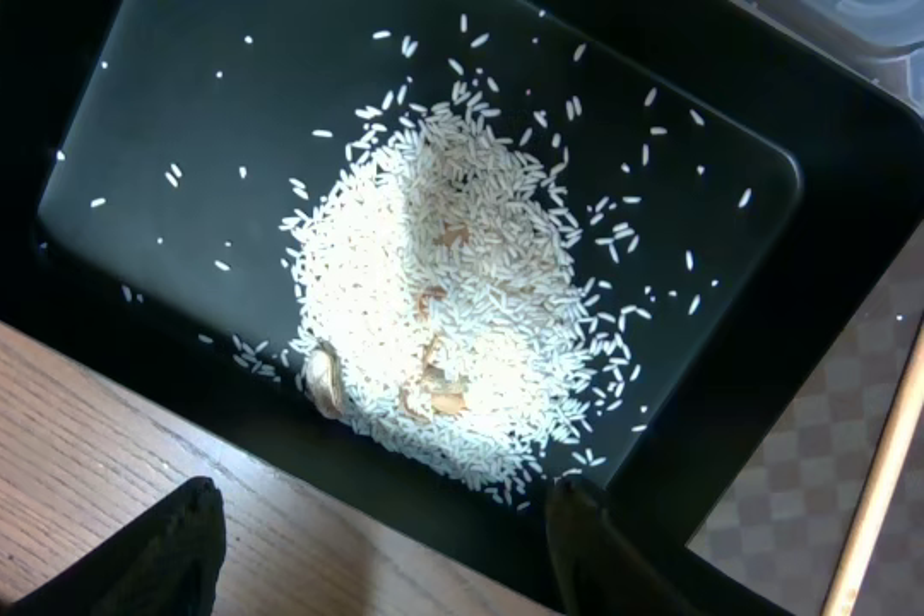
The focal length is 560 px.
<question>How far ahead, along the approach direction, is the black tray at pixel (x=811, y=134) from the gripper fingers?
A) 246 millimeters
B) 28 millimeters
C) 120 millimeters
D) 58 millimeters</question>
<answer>C</answer>
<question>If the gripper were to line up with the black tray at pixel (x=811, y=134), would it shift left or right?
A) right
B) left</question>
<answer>A</answer>
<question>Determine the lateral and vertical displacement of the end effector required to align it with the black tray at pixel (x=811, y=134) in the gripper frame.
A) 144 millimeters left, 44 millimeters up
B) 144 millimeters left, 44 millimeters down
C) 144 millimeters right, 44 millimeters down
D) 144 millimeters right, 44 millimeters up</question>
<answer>D</answer>
